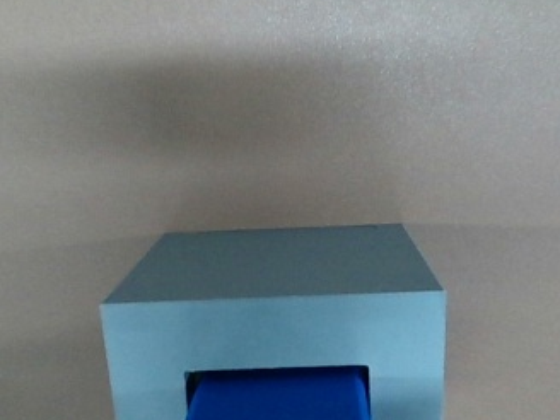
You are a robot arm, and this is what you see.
Operator: Need depth of the spot at (163, 385) from the camera.
Robot: About 18.0 cm from the camera.
Operator: between the spot at (367, 309) and the spot at (195, 215) which is further from camera
Robot: The spot at (195, 215) sits farther back.
Operator: Along the viewing direction, how far away is the spot at (260, 122)?
Robot: Around 24.3 cm.
Operator: What's the distance to the spot at (132, 33) from the camera position?
Robot: 23.9 cm, roughly.
Operator: Estimate how far the spot at (14, 120) lies from the spot at (195, 215) in the physical scene.
Robot: 7.2 cm
